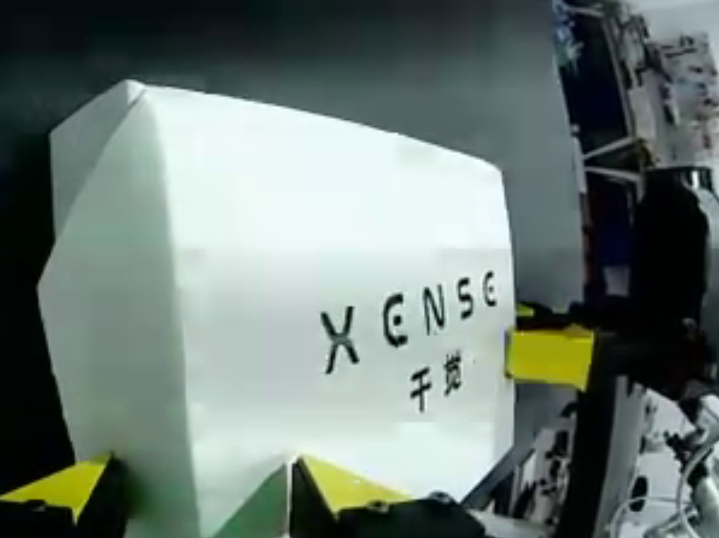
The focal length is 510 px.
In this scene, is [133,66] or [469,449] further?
[469,449]

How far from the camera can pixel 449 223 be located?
19.2cm

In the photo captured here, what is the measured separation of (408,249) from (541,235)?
0.347 meters

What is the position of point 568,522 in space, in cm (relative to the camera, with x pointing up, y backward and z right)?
(-65.3, -118.2, 61.1)

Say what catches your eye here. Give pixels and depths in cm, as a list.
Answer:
- box (278,336): 11.3 cm

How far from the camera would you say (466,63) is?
0.347 m

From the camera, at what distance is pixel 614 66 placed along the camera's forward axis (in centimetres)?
381.9

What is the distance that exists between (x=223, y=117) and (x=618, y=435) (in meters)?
1.498

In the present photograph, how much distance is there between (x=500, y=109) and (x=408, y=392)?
0.310 m

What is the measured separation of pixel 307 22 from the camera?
19.9cm

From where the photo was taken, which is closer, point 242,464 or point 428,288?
point 242,464

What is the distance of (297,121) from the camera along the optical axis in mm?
124

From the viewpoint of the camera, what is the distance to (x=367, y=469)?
5.42 inches

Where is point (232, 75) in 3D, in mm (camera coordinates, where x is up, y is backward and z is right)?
(67, -162, -40)

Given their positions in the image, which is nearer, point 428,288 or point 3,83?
point 3,83

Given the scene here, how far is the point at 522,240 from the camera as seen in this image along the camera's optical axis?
41.3 cm

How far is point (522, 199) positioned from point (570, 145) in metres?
0.315

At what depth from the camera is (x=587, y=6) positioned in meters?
3.885
